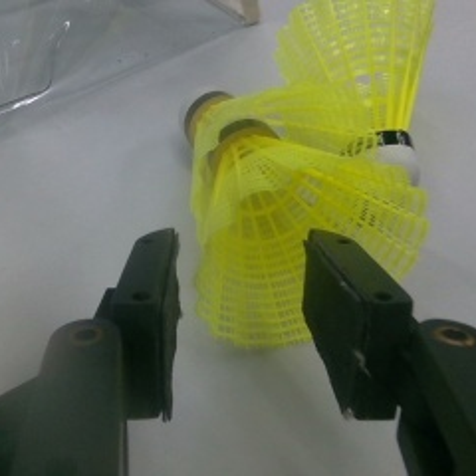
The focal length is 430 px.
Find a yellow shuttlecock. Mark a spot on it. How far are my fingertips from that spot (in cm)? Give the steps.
Where the fingertips would meet: pixel (237, 262), depth ≈ 11.2 cm
Yellow shuttlecock: pixel (352, 42), depth ≈ 15.7 cm
Ahead = object depth - fingertip depth = 15.7 - 11.2 = 4.5 cm
Right of the fingertips ≈ 4.5 cm
Down from the fingertips ≈ -7.8 cm
Distance = √(ahead² + right² + down²) = √(4.5² + 4.5² + (-7.8)²) = 10.1 cm
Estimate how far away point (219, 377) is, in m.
0.128
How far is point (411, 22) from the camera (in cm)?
15.8
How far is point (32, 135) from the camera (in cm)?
20.0
